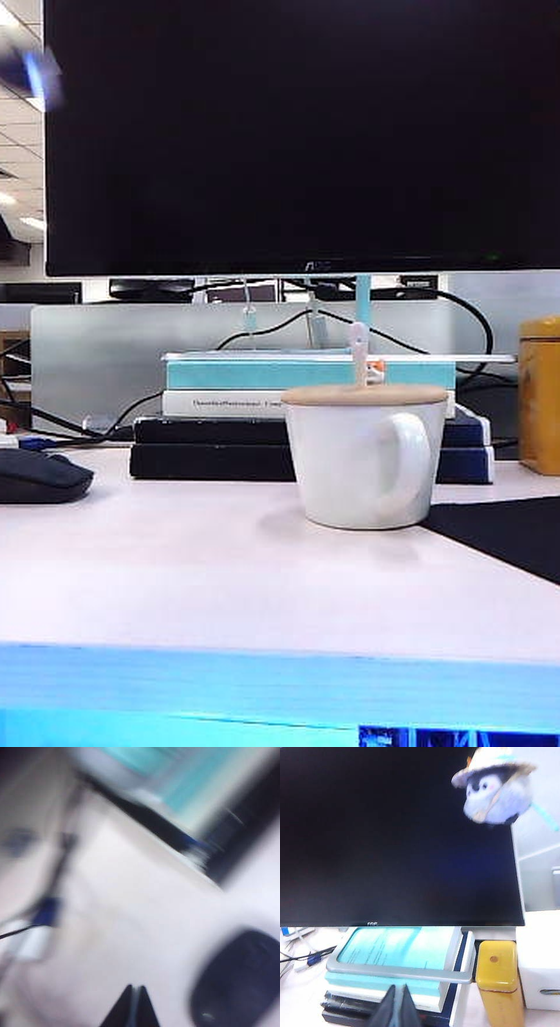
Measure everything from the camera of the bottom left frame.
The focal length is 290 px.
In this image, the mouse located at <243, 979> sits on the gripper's right.
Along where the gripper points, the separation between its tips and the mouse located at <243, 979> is 0.09 m.
